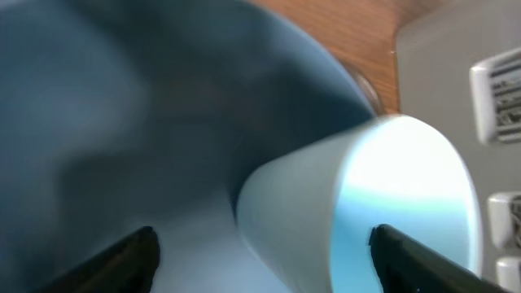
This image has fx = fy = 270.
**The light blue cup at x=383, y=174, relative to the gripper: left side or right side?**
right

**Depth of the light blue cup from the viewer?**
about 4.7 inches

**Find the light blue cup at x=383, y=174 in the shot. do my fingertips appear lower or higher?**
lower

